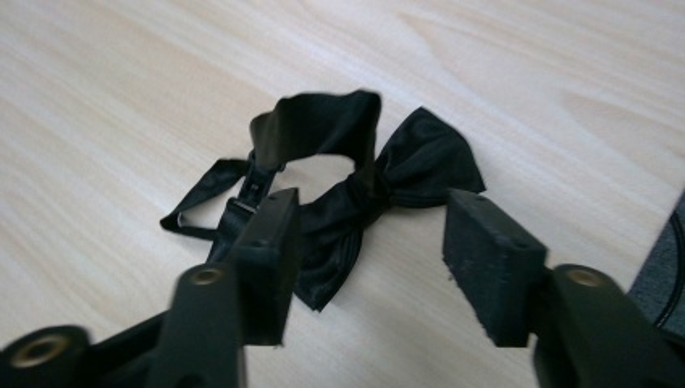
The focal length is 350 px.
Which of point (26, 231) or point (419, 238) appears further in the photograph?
point (26, 231)

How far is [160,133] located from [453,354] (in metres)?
0.182

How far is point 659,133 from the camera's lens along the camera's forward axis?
0.151 m

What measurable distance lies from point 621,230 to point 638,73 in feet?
0.235

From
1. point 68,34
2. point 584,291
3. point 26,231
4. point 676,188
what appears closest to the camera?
point 584,291

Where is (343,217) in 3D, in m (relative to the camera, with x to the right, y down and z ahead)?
(0.001, 0.010, 0.149)

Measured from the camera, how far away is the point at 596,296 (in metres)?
0.063

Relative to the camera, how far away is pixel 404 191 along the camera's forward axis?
157mm

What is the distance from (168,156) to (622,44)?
0.746 ft

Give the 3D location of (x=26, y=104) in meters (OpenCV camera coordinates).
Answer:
(-0.190, -0.054, 0.211)

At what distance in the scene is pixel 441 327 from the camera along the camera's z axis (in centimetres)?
15.1

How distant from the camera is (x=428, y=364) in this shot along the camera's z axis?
149 mm

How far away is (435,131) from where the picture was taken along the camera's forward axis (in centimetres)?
16.3

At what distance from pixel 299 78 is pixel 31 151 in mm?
165

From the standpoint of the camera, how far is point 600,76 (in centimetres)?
15.9

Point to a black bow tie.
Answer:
(403, 165)

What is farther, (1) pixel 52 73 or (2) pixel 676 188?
(1) pixel 52 73

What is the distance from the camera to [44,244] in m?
0.190
